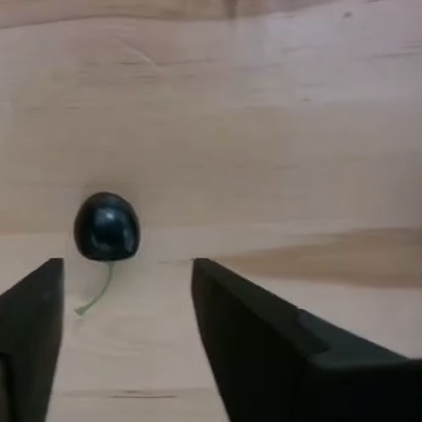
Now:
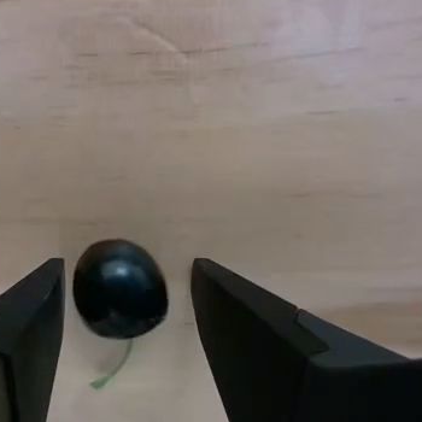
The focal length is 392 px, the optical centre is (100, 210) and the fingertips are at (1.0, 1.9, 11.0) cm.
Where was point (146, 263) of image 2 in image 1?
[128, 211]
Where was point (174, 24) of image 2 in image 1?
[151, 44]
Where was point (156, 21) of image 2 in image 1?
[139, 42]
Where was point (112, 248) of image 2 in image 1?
[104, 199]
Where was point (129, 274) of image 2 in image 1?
[115, 218]
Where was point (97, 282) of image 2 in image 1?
[91, 222]
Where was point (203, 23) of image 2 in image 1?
[171, 44]
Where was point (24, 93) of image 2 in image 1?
[44, 90]
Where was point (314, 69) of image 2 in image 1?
[248, 77]
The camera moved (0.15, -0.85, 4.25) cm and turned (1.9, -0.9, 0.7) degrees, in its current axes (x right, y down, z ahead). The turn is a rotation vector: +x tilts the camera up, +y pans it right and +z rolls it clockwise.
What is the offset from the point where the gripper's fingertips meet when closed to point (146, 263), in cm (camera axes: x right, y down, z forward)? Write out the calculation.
In image 1: (128, 211)
Lens distortion: small
Corrected for the turn = (128, 211) rotated by (-1.9, 0.9, -0.7) degrees = (134, 224)
Shift in y = 224 - 263 = -39 px
Pixels from centre = 224 - 210 = 14 px
Depth = (focal length * move down - pixels from centre * move ahead) / shift = (392 * (-0.85) - 14 * 4.25) / (-39) = (-333.2 - 59.5) / (-39) = -392.7 / (-39) = 10.1 cm
Right of the camera = (x - centre x) * depth / focal length = (146 - 100) * 10.1 / 392 = 1.2 cm
Down from the camera = (y - centre y) * depth / focal length = (263 - 210) * 10.1 / 392 = 1.4 cm
From the fingertips = (right, down, depth) - fingertips = (1.2, 1.4, 10.1) - (1.0, 1.9, 11.0) = (0.2, -0.5, -0.9) cm
If I closed now, would that point be between the fingertips? yes
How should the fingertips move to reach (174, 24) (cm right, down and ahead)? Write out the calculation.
In image 1: (151, 44)
Lens distortion: small
Corrected for the turn = (151, 44) rotated by (-1.9, 0.9, -0.7) degrees = (155, 58)
Shift in y = 58 - 24 = 34 px
Pixels from centre = 58 - 210 = -152 px
Depth = (focal length * move down - pixels from centre * move ahead) / shift = (392 * (-0.85) - (-152) * 4.25) / 34 = (-333.2 - (-646)) / 34 = 312.8 / 34 = 9.2 cm
Right of the camera = (x - centre x) * depth / focal length = (174 - 100) * 9.2 / 392 = 1.7 cm
Down from the camera = (y - centre y) * depth / focal length = (24 - 210) * 9.2 / 392 = -4.4 cm
From the fingertips = (right, down, depth) - fingertips = (1.7, -4.4, 9.2) - (1.0, 1.9, 11.0) = (0.7, -6.3, -1.8) cm
If I closed now, would that point be between the fingertips? no
